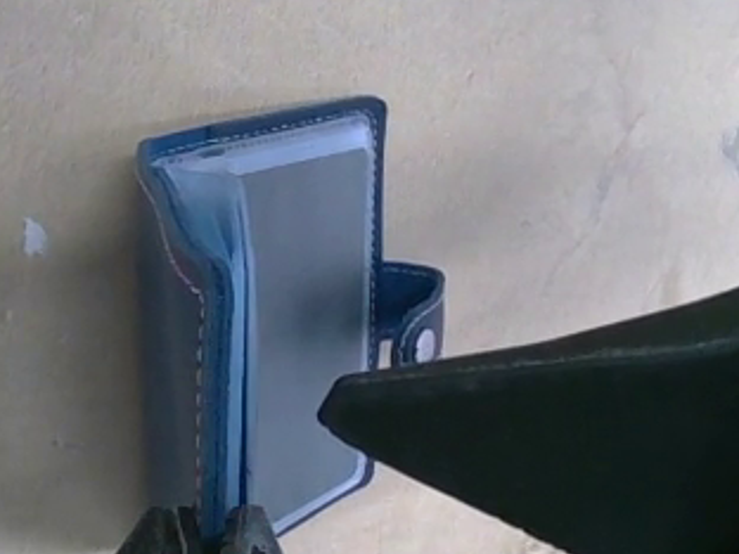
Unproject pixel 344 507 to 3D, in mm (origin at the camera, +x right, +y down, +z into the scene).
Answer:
(-8, 64, 280)

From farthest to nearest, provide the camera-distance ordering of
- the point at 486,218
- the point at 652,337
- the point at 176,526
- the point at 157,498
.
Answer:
the point at 486,218 → the point at 157,498 → the point at 652,337 → the point at 176,526

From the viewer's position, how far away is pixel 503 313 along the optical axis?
0.30 m

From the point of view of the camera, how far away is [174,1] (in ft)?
0.68

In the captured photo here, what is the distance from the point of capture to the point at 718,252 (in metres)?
0.38

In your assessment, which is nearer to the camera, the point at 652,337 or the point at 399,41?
the point at 652,337

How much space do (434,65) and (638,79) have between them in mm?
88

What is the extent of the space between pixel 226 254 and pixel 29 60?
0.227 ft

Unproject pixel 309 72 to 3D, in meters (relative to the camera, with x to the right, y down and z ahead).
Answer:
(-0.014, -0.046, 0.234)

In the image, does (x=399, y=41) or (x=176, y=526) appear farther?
(x=399, y=41)

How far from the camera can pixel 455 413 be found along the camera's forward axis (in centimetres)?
18.1

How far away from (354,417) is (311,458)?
0.190 ft

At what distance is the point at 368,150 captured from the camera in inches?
9.35

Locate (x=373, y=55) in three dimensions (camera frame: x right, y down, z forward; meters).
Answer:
(0.000, -0.052, 0.246)

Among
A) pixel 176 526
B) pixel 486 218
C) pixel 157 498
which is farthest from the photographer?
pixel 486 218

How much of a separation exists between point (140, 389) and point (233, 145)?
0.06 metres

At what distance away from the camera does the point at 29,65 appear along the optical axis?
0.19 meters

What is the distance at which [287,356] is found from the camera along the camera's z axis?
0.23 m

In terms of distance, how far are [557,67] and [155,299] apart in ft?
0.46

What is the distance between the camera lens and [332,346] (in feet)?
0.80

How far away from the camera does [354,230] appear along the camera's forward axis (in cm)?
24.1

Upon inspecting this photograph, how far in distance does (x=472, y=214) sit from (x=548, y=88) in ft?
0.14
